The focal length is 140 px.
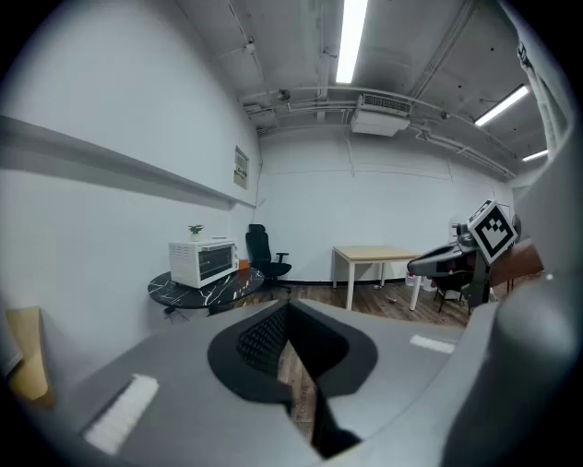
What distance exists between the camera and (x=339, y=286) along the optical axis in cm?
239.3

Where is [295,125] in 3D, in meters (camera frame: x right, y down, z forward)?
(0.096, -2.185, 2.375)

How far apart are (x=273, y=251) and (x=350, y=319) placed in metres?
2.526

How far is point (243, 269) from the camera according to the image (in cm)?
111.9

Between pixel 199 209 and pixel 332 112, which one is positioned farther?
pixel 332 112

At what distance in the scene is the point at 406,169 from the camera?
221.3 cm

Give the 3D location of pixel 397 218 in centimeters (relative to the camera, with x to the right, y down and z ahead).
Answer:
(199.0, -28.0, 226.7)

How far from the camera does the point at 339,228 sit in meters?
2.402

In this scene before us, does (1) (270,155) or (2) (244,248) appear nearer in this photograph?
(2) (244,248)

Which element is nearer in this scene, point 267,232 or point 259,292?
point 259,292

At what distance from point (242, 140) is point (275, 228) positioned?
5.147ft

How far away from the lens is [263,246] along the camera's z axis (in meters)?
2.358

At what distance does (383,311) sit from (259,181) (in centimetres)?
290.8

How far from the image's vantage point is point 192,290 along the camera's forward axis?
651mm

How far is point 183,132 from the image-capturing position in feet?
2.568

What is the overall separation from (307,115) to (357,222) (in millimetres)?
2376

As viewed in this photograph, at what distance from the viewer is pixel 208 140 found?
1097mm

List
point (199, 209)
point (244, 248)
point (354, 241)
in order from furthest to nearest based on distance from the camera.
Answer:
1. point (354, 241)
2. point (244, 248)
3. point (199, 209)

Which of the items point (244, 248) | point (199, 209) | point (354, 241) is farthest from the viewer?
point (354, 241)

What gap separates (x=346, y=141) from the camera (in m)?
2.337

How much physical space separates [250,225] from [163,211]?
1.466 metres

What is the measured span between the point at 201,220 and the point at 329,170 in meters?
2.240

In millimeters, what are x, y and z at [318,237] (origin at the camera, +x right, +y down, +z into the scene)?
(484, 74, 2451)
